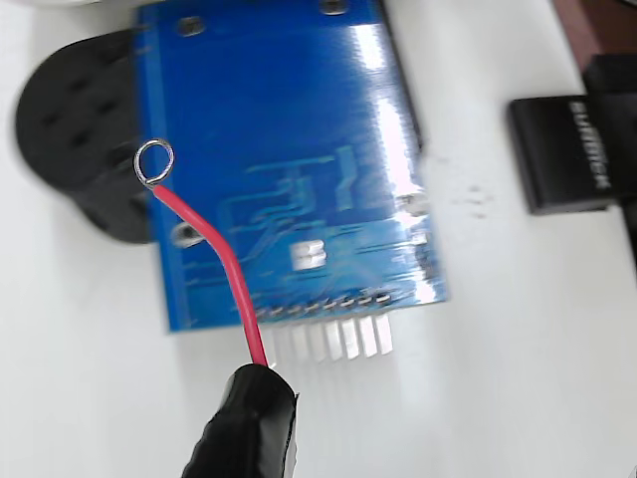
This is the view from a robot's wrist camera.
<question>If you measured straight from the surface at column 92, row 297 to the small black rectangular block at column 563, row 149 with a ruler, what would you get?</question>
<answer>21.6 cm</answer>
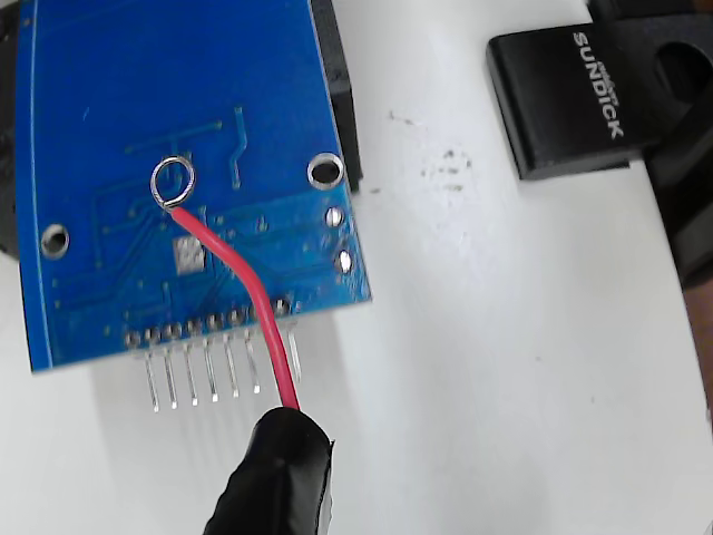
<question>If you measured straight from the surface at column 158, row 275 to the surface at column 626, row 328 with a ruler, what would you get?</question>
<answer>15.3 cm</answer>
